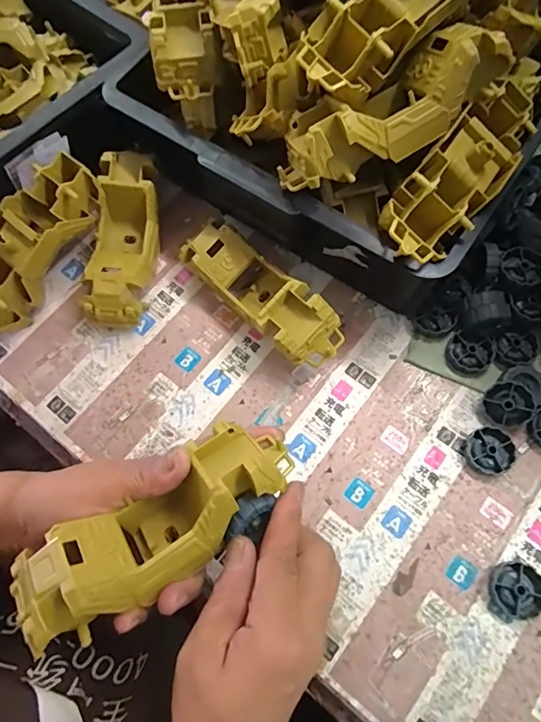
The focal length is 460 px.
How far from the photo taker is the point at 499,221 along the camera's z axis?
424 mm

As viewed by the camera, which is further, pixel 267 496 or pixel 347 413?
pixel 347 413

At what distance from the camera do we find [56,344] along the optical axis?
17.10 inches

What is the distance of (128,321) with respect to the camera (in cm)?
41.5

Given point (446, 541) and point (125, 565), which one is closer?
point (125, 565)

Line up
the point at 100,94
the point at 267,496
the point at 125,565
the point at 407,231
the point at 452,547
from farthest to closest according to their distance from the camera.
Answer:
the point at 100,94 > the point at 452,547 > the point at 407,231 > the point at 267,496 > the point at 125,565

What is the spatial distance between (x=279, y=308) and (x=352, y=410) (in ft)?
0.365

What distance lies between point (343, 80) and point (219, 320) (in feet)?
0.725

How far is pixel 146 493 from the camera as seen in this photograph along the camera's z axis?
0.280 meters

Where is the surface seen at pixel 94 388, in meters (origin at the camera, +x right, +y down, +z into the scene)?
(-0.160, 0.025, 0.417)

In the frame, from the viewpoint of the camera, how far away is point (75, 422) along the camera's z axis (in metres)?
0.407

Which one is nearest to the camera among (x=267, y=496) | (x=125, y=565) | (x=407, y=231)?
(x=125, y=565)

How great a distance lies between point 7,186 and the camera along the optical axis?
410mm

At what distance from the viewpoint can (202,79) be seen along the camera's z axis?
36.6 cm

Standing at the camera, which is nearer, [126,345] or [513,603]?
[513,603]

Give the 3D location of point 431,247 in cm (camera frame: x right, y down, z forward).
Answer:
(11.4, -8.0, 32.5)

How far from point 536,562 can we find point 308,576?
8.20 inches

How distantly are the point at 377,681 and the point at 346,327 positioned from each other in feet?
0.925

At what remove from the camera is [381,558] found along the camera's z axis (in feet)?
1.182

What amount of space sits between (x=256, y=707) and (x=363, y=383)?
25.5cm

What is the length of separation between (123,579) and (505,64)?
16.39 inches

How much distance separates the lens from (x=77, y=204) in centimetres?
40.5

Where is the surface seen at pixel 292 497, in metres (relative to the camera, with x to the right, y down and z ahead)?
(0.014, 0.086, 0.289)
